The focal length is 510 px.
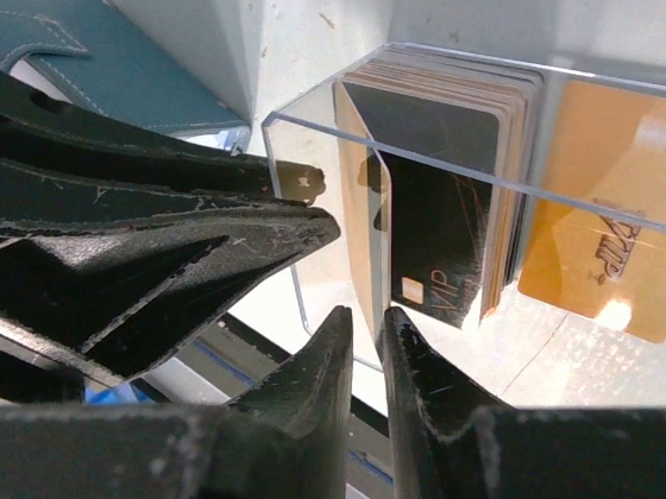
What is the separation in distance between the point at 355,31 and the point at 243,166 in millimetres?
66

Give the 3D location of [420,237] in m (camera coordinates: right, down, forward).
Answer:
(0.028, -0.004, 0.162)

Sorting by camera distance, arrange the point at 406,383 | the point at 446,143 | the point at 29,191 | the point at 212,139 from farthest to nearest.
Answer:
1. the point at 212,139
2. the point at 446,143
3. the point at 29,191
4. the point at 406,383

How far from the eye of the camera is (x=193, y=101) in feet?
0.750

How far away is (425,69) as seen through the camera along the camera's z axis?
15.1 cm

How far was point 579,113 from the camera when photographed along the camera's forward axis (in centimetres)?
14.5

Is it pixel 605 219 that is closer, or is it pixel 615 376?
pixel 605 219

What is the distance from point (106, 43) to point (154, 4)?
28mm

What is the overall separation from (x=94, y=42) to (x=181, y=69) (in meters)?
0.037

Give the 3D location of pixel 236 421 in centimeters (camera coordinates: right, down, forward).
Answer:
(-0.7, 1.3, 3.9)

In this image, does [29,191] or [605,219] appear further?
[605,219]

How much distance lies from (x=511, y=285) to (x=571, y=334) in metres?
0.031

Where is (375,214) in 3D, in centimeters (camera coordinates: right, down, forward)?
(1.4, -1.1, 16.6)

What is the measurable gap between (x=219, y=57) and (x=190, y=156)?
0.324 ft

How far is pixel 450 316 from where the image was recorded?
0.597 feet

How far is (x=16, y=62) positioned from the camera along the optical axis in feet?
0.593

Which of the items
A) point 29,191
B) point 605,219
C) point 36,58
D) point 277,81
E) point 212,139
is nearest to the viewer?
point 29,191

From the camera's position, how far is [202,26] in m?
0.222

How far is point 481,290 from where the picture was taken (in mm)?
164

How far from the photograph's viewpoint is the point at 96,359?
14.5cm

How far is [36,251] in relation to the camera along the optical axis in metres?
0.126

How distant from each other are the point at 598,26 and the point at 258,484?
0.141 metres
